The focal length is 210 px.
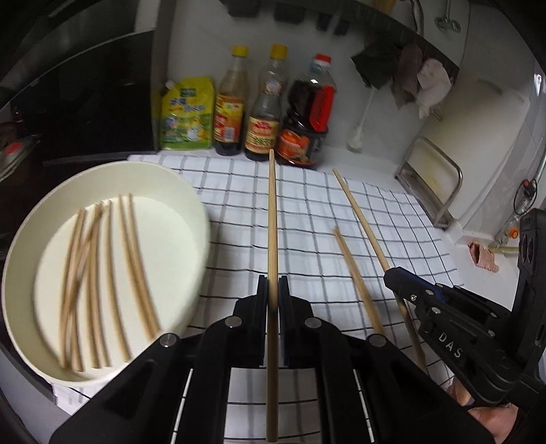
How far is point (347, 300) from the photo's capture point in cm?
24.9

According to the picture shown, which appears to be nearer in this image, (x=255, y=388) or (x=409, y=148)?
(x=255, y=388)

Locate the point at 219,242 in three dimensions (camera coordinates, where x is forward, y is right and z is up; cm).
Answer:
(27.7, -7.2, -1.8)

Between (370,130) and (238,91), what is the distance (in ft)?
1.145

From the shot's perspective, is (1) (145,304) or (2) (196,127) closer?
(1) (145,304)

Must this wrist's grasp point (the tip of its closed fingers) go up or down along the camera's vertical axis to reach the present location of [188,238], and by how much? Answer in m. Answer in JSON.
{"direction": "up", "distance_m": 0.023}

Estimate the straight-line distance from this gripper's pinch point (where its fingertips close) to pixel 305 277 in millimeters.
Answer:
143

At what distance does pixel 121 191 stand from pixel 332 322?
35.1 cm

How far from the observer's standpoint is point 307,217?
1.133ft

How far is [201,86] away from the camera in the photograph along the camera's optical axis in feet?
1.227

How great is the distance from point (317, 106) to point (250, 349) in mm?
408

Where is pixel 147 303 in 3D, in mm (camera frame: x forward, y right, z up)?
(172, -124, -74)

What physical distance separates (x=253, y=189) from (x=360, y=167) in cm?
34.5

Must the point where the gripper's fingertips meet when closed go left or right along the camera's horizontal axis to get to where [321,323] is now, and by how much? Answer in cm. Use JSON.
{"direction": "right", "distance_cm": 2.0}

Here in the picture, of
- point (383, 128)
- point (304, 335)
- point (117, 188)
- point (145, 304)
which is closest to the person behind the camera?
point (304, 335)

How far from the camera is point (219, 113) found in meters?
0.373

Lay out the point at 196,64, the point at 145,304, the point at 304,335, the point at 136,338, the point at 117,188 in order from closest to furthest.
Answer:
the point at 304,335
the point at 136,338
the point at 145,304
the point at 117,188
the point at 196,64

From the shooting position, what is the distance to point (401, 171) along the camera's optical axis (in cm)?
54.1

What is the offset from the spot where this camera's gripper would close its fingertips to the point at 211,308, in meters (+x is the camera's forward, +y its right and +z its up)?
(0.081, -0.067, -0.053)

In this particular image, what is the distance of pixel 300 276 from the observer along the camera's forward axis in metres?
0.265

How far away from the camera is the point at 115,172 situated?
239mm

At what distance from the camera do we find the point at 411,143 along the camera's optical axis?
1.583 ft

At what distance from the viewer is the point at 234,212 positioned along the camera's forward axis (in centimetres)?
32.1

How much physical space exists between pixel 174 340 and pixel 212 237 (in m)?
0.223

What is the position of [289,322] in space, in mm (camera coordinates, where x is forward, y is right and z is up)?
(80, 7, -38)

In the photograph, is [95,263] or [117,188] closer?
[95,263]

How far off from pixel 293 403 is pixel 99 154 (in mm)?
632
